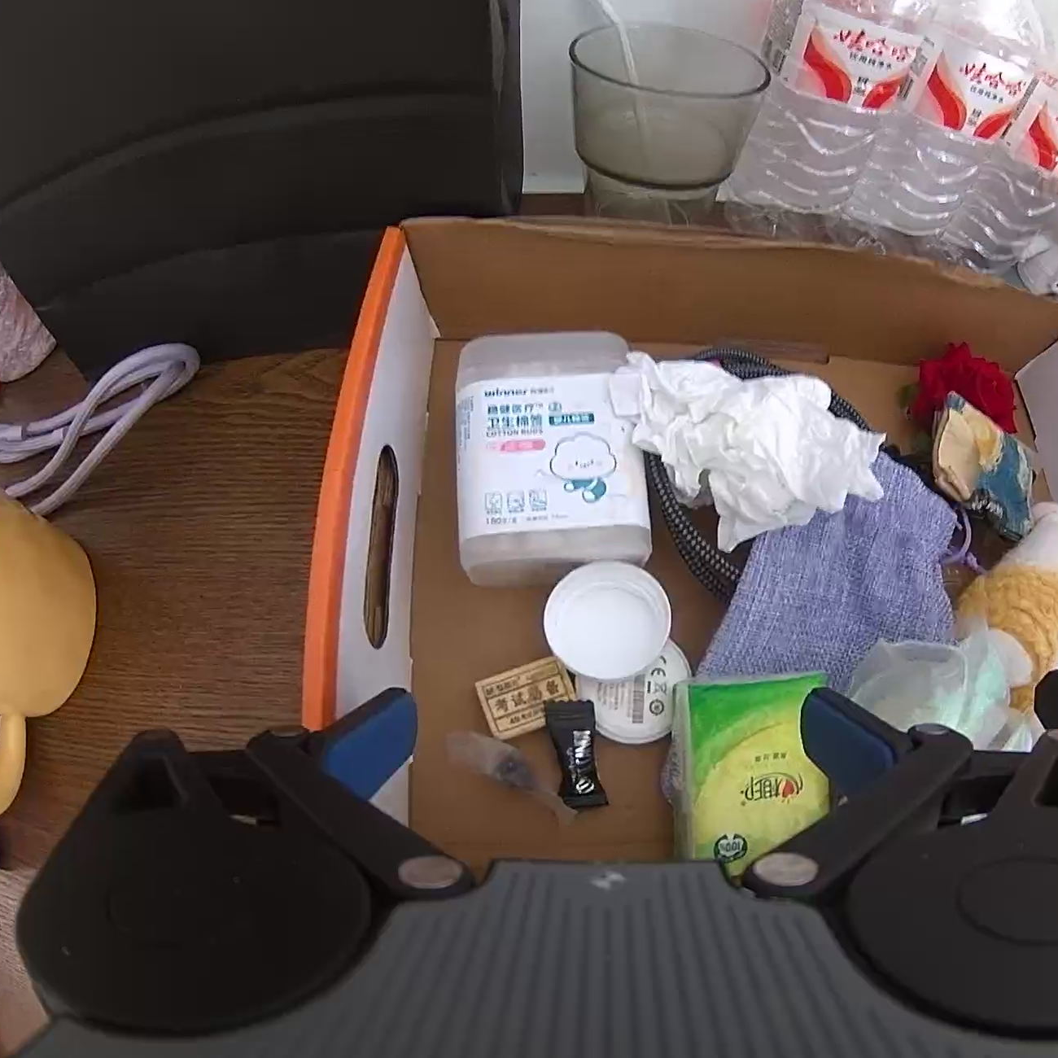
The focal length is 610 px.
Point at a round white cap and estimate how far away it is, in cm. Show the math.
Pixel: (606, 622)
Opposite edges: (544, 620), (671, 620)
Size in the image = 671 − 544 = 127 px
Actual size ≈ 4.2 cm
Depth = focal length × actual size ÷ size in the image = 610 × 4.2 ÷ 127 = 20.2 cm
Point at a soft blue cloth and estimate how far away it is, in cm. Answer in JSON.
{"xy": [841, 582], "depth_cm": 20.8}
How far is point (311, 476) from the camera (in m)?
0.234
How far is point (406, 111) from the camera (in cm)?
15.3
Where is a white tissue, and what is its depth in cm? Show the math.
Pixel: (765, 446)
Opposite edges: (636, 445), (875, 479)
Size in the image = √((875 − 636)² + (479 − 445)²) = 241 px
Actual size ≈ 7.8 cm
Depth = focal length × actual size ÷ size in the image = 610 × 7.8 ÷ 241 = 19.7 cm
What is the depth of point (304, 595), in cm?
21.8
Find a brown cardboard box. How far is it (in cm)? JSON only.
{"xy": [394, 615], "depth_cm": 19.6}
